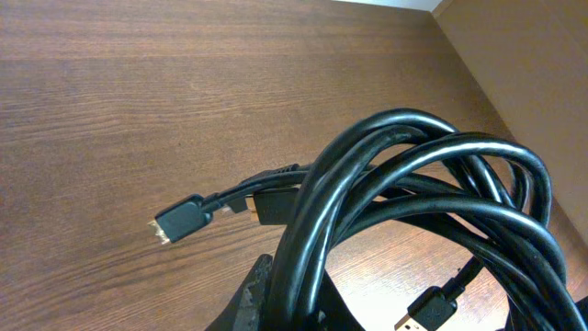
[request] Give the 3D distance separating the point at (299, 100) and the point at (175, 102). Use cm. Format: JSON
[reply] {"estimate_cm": 18.6}
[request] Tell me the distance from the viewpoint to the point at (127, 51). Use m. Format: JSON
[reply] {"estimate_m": 0.384}
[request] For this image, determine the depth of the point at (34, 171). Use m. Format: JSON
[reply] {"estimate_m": 0.287}
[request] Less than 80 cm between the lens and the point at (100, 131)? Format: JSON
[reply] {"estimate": true}
